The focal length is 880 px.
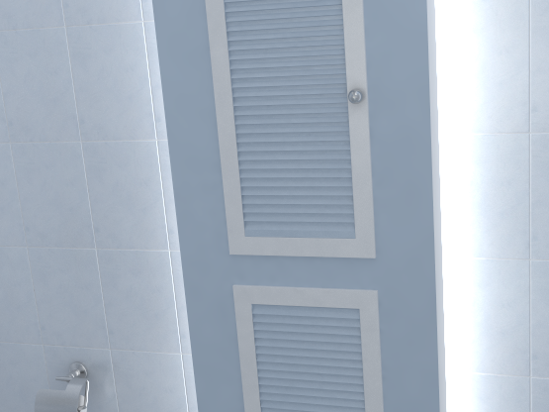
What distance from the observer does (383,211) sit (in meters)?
2.17

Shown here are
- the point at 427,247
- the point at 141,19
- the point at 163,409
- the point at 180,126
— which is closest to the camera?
the point at 427,247

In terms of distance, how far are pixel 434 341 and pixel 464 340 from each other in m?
0.22

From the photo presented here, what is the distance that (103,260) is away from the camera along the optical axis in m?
2.74

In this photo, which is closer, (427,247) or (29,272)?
(427,247)

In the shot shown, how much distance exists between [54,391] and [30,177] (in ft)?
2.21

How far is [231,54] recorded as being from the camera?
87.2 inches

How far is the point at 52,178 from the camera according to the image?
108 inches

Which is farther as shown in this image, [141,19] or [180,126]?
[141,19]

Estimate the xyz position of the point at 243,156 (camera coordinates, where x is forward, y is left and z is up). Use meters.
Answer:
(2.27, 0.08, 0.12)

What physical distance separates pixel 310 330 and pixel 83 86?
0.99 metres

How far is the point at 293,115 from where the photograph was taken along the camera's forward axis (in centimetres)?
220

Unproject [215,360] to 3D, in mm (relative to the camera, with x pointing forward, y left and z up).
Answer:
(2443, 165, -430)

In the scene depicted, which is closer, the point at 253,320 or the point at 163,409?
the point at 253,320

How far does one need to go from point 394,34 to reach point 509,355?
0.93 meters

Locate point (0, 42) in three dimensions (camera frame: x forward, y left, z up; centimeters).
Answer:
(268, 81, 49)

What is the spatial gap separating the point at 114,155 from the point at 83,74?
25 centimetres

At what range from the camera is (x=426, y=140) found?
2.09 m

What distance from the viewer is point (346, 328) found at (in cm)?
228

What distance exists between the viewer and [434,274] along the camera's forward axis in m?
2.16

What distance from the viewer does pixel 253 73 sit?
2.20 metres

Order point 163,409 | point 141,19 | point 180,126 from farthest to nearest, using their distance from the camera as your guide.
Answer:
point 163,409 > point 141,19 > point 180,126

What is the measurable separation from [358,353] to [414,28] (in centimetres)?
84
